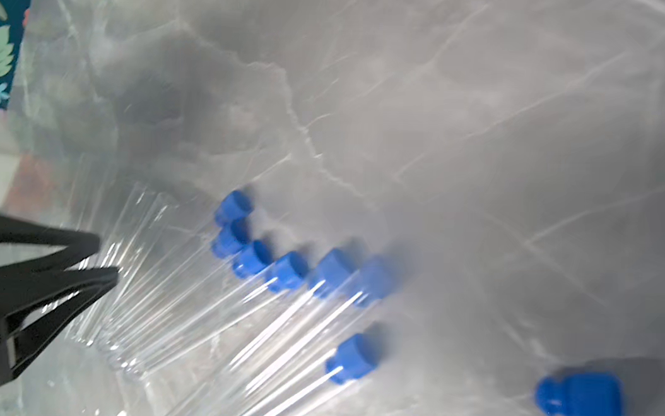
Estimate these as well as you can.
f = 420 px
Of the spot at pixel [135, 154] and the spot at pixel [548, 189], the camera is farther from the spot at pixel [135, 154].
The front-to-back separation from the spot at pixel [488, 205] back to the spot at pixel [168, 69] is 159 mm.
The spot at pixel [498, 382] lies at roughly 154 mm from the camera.
The direct distance between the spot at pixel [289, 243] and the spot at pixel [168, 69] works out to 195 mm.
The spot at pixel [289, 243] appears at a camera distance of 220 mm.
The depth of the spot at pixel [305, 208] is 220 mm.
